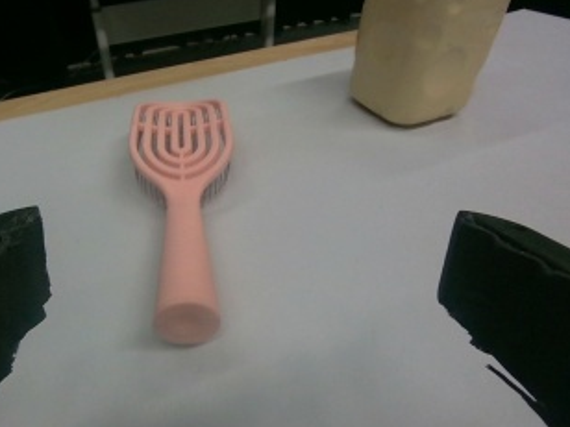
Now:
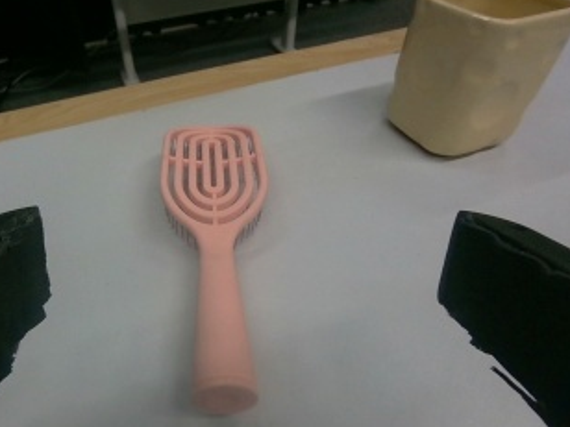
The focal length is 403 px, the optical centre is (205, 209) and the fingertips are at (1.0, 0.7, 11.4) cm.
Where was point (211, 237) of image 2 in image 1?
[178, 190]
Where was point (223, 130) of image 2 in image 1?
[191, 103]
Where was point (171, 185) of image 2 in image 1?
[140, 148]
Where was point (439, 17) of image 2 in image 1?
out of view
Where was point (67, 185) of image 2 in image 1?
[41, 163]
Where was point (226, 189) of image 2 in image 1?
[193, 150]
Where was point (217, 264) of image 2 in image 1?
[183, 212]
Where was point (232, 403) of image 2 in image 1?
[195, 329]
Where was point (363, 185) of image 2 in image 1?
[328, 152]
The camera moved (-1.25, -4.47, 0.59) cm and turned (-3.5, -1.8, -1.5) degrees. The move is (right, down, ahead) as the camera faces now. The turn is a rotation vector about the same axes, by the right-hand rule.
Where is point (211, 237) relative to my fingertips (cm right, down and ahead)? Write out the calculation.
Match in image 1: (178, 190)
Lens distortion: small
Without the rotation = (178, 190) rotated by (3.5, 1.8, 1.5) degrees = (191, 165)
Parallax in y = 165 - 237 = -72 px
Pixels from centre = 165 - 209 = -44 px
Depth = (focal length * move down - pixels from centre * move ahead) / parallax = (403 * (-4.47) - (-44) * 0.59) / (-72) = (-1801.41 - (-25.96)) / (-72) = -1775.45 / (-72) = 24.7 cm
Right of the camera = (x - centre x) * depth / focal length = (211 - 205) * 24.7 / 403 = 0.4 cm
Down from the camera = (y - centre y) * depth / focal length = (237 - 209) * 24.7 / 403 = 1.7 cm
Offset = (right, down, depth) - fingertips = (0.4, 1.7, 24.7) - (1.0, 0.7, 11.4) = (-0.6, 1.0, 13.3) cm
Between the fingers? no
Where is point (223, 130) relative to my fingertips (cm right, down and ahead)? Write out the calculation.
Match in image 1: (191, 103)
Lens distortion: small
Without the rotation = (191, 103) rotated by (3.5, 1.8, 1.5) degrees = (207, 76)
Parallax in y = 76 - 130 = -54 px
Pixels from centre = 76 - 209 = -133 px
Depth = (focal length * move down - pixels from centre * move ahead) / parallax = (403 * (-4.47) - (-133) * 0.59) / (-54) = (-1801.41 - (-78.47)) / (-54) = -1722.94 / (-54) = 31.9 cm
Right of the camera = (x - centre x) * depth / focal length = (223 - 205) * 31.9 / 403 = 1.4 cm
Down from the camera = (y - centre y) * depth / focal length = (130 - 209) * 31.9 / 403 = -6.3 cm
Offset = (right, down, depth) - fingertips = (1.4, -6.3, 31.9) - (1.0, 0.7, 11.4) = (0.4, -7.0, 20.5) cm
Between the fingers? no
